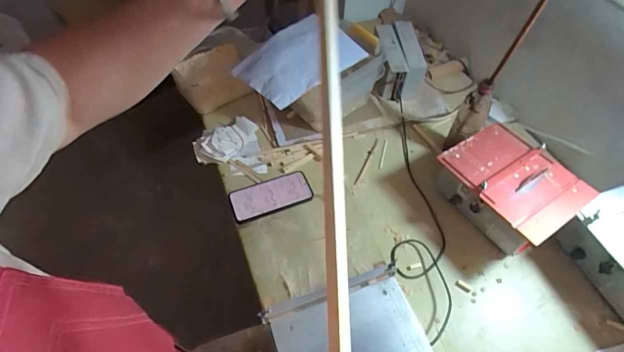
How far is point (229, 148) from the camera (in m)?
0.894
